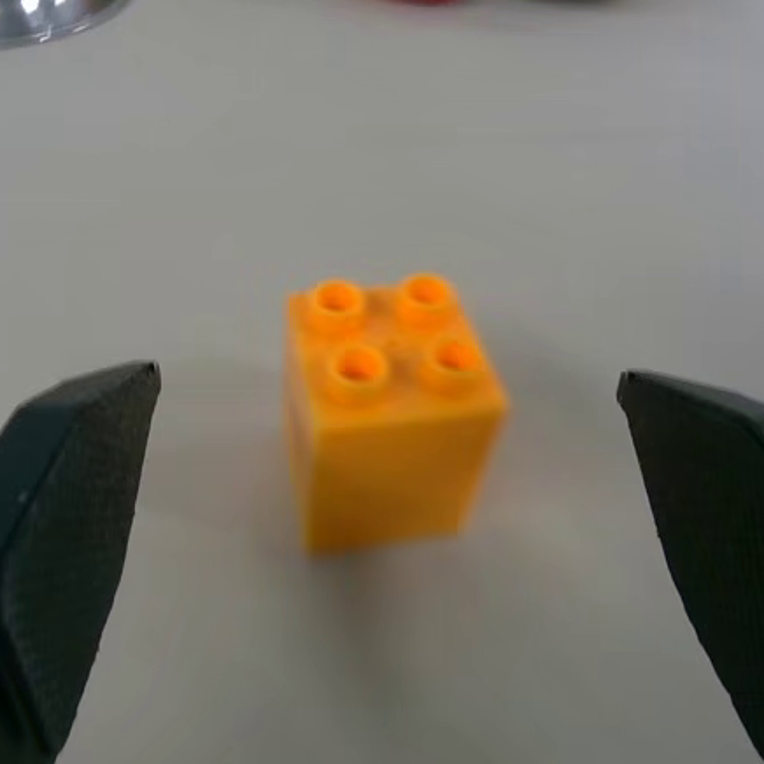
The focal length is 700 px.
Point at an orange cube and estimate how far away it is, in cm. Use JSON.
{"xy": [396, 409], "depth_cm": 11.3}
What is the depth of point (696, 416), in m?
0.082
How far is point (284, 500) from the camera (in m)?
0.135
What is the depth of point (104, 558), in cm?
7.9
